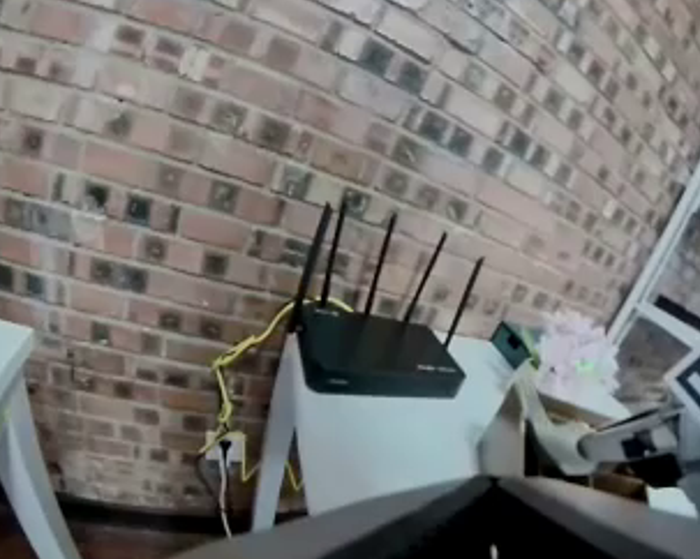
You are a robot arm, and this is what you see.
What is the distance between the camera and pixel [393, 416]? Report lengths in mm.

448 mm

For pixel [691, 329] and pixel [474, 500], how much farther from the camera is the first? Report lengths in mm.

535 mm

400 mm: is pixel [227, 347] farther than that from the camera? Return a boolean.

true

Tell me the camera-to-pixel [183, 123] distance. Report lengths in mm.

542 mm

